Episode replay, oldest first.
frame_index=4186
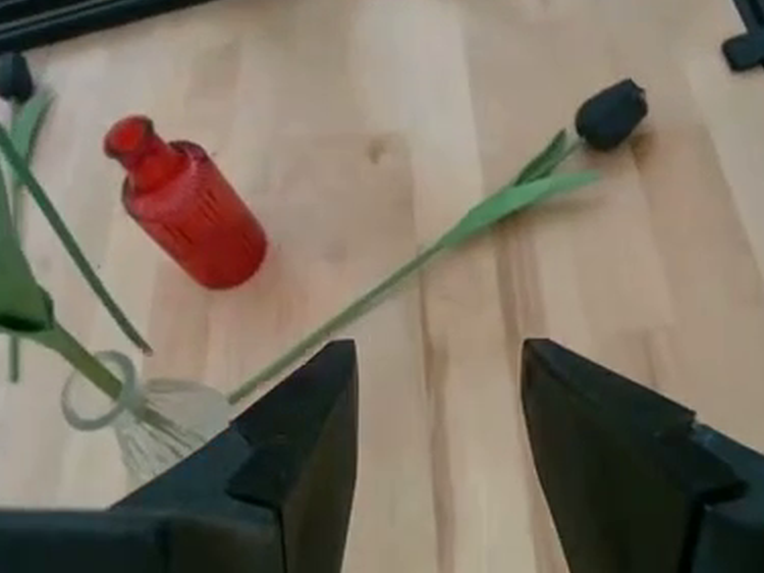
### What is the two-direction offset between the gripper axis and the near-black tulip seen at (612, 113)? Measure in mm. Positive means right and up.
131, 6

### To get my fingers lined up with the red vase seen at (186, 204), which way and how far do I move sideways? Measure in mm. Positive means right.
-120

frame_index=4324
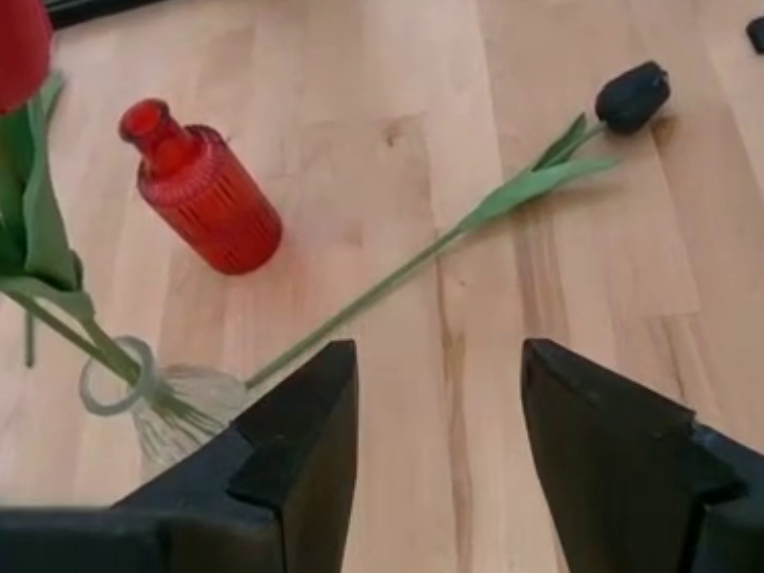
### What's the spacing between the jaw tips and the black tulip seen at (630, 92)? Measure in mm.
336

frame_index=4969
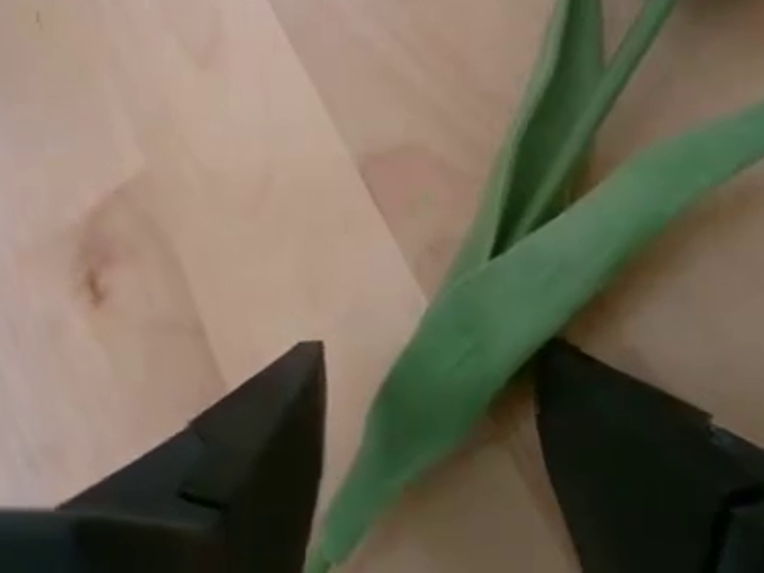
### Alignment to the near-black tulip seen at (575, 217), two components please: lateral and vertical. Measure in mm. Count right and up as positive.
18, 30

